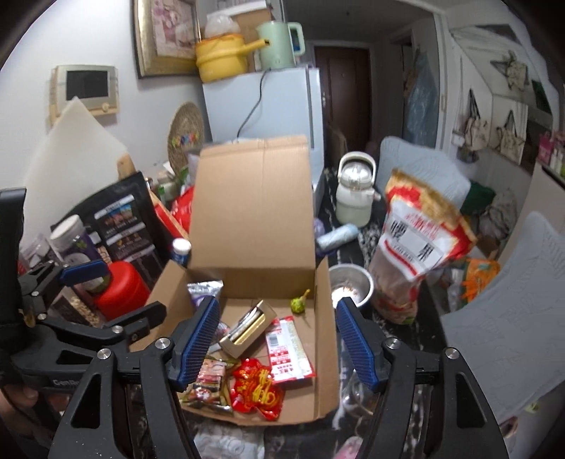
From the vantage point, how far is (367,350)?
0.075m

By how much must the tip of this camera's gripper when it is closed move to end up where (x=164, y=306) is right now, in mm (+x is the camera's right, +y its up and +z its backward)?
(-84, -11, -9)

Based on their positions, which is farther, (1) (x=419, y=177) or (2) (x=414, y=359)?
(1) (x=419, y=177)

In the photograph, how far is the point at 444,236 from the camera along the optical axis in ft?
0.756

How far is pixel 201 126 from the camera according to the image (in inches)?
25.26

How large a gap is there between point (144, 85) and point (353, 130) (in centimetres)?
350.9

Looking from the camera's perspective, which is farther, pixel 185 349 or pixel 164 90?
pixel 164 90

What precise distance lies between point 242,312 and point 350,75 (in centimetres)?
381.5

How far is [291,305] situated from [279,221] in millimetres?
149

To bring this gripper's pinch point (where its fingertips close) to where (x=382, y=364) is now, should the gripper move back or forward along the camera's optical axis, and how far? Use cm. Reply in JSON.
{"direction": "back", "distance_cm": 6.2}

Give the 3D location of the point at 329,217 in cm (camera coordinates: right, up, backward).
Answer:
(15.0, 6.9, -61.8)

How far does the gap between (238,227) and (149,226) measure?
6.59 inches

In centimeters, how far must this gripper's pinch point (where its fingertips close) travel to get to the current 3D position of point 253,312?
22.5

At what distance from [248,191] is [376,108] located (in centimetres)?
354.7

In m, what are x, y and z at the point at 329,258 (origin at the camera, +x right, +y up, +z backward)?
(0.118, -0.039, -0.490)

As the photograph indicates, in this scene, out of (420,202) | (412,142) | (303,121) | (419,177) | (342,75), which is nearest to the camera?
(420,202)

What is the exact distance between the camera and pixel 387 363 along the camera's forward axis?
0.068 m

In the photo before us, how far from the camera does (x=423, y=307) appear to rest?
0.349 meters

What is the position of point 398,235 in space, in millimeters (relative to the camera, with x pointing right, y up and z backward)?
(177, 9, -287)

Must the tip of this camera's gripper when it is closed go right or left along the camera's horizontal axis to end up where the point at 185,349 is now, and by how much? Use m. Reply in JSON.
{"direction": "left", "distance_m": 0.038}

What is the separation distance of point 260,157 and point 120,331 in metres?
0.374

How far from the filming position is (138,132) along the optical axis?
1.751 ft

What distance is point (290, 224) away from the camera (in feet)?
1.197

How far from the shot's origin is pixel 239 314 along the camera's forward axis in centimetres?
38.7

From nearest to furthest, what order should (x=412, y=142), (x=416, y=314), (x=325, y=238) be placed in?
(x=416, y=314)
(x=325, y=238)
(x=412, y=142)

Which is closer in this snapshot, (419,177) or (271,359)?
(271,359)

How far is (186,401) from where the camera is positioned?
23.1 centimetres
